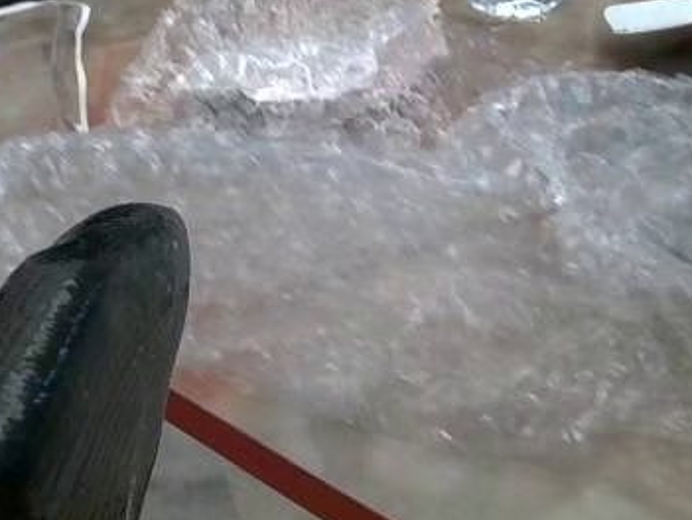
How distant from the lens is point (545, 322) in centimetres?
18.1

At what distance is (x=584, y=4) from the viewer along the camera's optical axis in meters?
0.36

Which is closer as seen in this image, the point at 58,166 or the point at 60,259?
the point at 60,259

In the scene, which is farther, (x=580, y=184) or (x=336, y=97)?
(x=336, y=97)

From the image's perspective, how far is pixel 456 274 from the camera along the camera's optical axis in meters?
0.19

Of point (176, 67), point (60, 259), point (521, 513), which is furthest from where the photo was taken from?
point (176, 67)

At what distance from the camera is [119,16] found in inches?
17.24

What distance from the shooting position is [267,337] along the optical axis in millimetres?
199

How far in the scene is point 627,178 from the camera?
15.5cm

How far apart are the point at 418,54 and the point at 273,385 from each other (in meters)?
0.14

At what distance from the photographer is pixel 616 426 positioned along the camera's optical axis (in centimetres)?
16.6

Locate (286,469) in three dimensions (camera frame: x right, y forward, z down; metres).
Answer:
(-0.013, 0.175, 0.046)

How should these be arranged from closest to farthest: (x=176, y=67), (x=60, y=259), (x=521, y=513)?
(x=60, y=259) < (x=521, y=513) < (x=176, y=67)

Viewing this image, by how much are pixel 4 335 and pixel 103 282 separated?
0.01 meters

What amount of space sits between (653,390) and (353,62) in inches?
5.80

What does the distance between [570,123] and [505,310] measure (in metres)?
0.05

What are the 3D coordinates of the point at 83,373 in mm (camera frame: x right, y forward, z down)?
(-21, 65, 9)

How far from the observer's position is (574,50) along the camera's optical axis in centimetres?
32.6

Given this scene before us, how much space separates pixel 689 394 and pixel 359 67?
0.15 meters

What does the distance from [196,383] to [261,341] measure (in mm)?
19

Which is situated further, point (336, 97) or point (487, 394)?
point (336, 97)

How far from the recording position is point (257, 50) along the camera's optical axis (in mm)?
253

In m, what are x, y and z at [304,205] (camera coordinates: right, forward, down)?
(-0.010, 0.198, -0.013)
